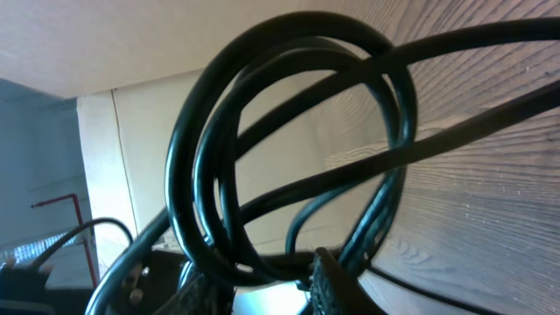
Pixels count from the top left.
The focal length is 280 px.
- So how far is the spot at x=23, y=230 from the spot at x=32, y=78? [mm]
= 2557
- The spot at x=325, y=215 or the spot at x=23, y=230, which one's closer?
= spot at x=325, y=215
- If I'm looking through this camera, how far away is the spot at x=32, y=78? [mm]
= 758
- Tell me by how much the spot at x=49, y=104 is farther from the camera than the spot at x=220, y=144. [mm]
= 3152
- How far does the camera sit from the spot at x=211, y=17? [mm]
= 682
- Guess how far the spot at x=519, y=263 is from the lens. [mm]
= 222
